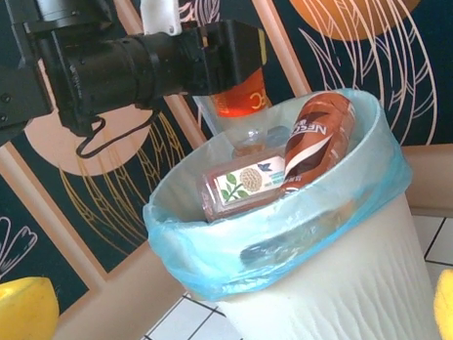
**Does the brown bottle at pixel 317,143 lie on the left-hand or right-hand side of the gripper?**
Right

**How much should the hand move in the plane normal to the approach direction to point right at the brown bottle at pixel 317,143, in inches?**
Right: 2.8 inches and down: 2.9 inches

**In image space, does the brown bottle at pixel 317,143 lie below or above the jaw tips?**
Above

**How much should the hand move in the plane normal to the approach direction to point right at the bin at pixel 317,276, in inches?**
Right: 2.6 inches and down: 6.2 inches

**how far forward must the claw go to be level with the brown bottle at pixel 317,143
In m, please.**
0.242 meters

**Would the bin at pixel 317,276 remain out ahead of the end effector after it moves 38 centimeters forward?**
No

